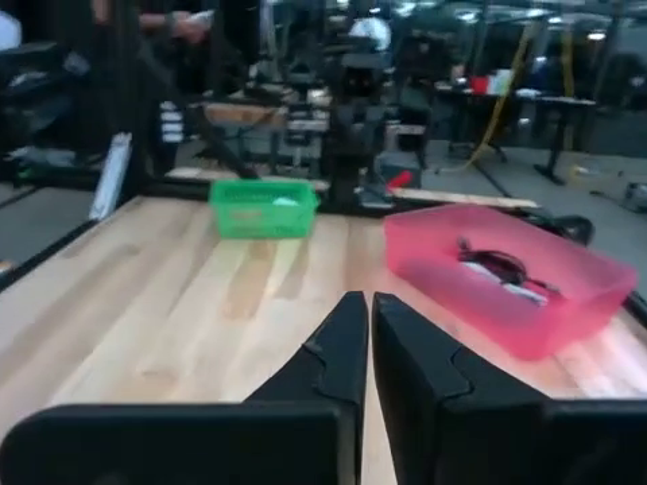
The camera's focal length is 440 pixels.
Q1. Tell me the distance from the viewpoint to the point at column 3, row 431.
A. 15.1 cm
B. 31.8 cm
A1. B. 31.8 cm

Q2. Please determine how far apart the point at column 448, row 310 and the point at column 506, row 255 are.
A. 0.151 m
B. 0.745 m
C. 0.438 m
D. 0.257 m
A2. A. 0.151 m

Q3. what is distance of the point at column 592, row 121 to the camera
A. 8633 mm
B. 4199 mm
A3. B. 4199 mm

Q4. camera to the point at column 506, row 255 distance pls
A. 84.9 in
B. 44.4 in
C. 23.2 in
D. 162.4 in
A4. C. 23.2 in

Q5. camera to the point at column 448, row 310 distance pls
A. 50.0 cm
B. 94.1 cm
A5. A. 50.0 cm

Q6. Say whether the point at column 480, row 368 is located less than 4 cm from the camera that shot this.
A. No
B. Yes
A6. A. No

